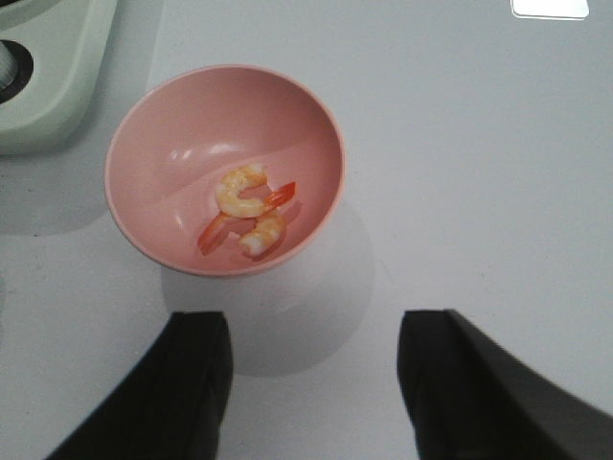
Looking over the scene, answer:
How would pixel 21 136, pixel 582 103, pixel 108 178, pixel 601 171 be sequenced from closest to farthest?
pixel 108 178, pixel 21 136, pixel 601 171, pixel 582 103

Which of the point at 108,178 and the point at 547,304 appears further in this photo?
the point at 547,304

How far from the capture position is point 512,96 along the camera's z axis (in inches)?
14.19

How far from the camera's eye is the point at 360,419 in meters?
0.271

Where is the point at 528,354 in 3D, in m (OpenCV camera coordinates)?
(0.135, 0.081, 0.285)

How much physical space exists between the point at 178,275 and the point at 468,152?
0.219m

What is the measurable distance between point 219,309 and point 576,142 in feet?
0.911

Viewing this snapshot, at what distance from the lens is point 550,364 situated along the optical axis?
0.283 m

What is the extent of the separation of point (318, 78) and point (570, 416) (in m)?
0.328

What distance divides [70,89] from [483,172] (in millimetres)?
276

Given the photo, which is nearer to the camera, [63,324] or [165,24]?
[63,324]

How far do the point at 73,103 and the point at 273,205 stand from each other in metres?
0.139

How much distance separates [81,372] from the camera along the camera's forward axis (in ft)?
0.922

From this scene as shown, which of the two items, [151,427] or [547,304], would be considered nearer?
[151,427]

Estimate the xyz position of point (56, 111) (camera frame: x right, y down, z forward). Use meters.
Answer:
(-0.148, -0.064, 0.286)

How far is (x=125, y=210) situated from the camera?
0.263 meters

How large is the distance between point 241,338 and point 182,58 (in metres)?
0.224

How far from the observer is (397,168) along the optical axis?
1.100ft

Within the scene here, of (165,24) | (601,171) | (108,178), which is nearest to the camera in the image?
(108,178)

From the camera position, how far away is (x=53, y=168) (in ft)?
1.096

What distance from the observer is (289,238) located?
29.3cm

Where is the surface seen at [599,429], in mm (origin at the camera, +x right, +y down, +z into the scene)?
(44, 31, 70)

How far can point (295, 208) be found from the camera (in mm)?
300
